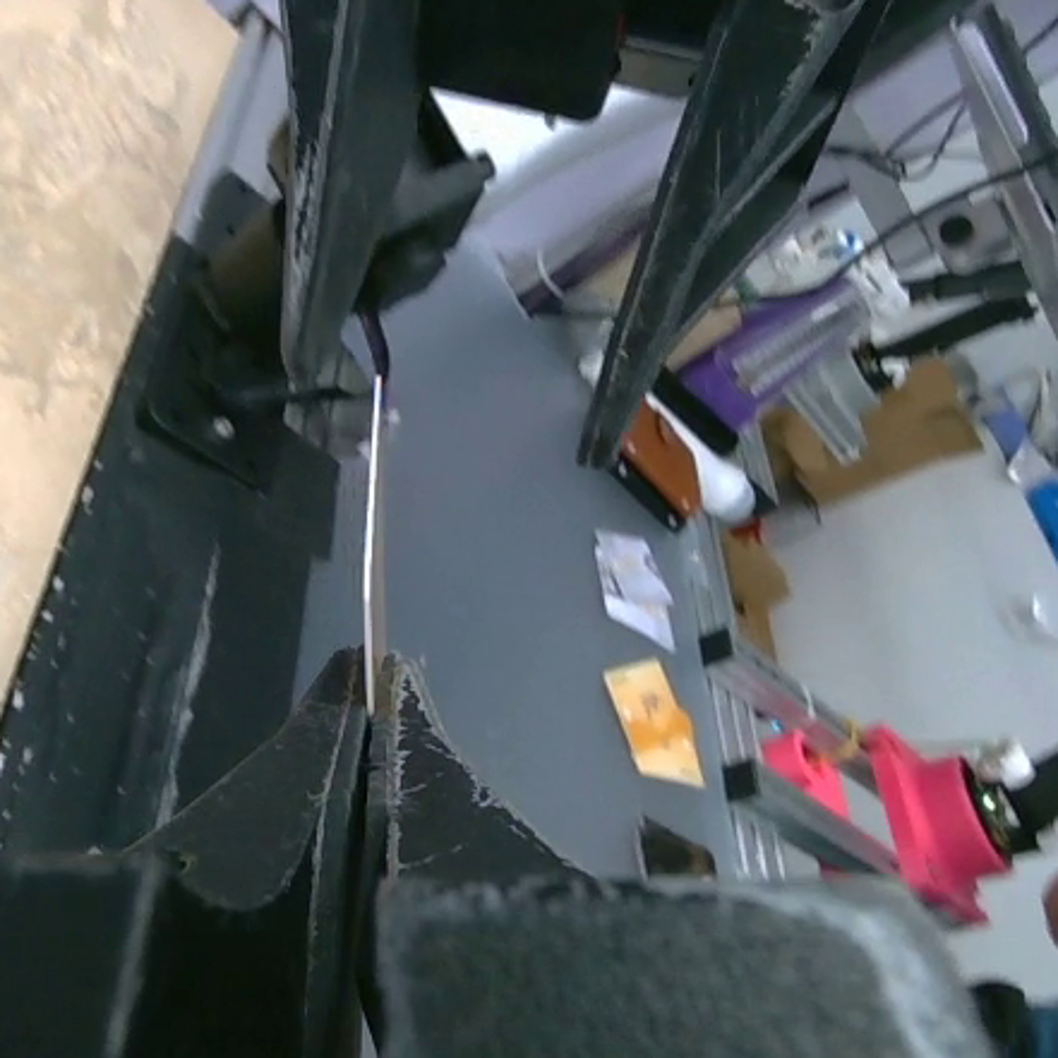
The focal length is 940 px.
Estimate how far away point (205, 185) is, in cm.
51.6
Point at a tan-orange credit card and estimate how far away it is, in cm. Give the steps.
Position in the image: (658, 730)
Endpoints: (634, 666), (678, 780)
Size in the image = √((678 - 634)² + (780 - 666)²) = 122 px
True size ≈ 8.0 cm
Distance from the camera = focal length · true size / size in the image = 940 · 8.0 / 122 = 61.6 cm
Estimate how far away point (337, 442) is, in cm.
50.0
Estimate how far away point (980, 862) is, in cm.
81.0
